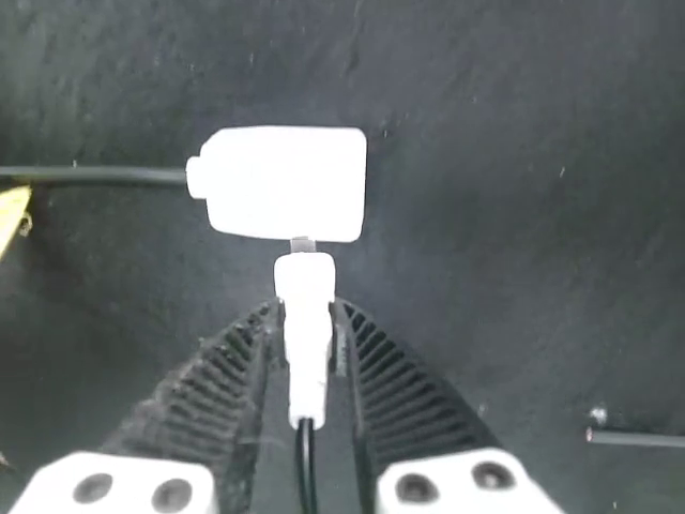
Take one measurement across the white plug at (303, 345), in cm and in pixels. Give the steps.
Real size ≈ 4.2 cm
Edge pixels: (303, 253), (303, 417)
Apparent size = 417 - 253 = 164 px
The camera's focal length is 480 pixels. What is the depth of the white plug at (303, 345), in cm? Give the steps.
Depth = focal length · real size / apparent size = 480 · 4.2 / 164 = 12.3 cm
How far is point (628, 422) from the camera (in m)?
0.214
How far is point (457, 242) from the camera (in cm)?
17.5
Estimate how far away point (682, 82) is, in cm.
14.4
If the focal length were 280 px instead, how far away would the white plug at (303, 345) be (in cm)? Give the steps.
Depth = focal length · real size / apparent size = 280 · 4.2 / 164 = 7.2 cm
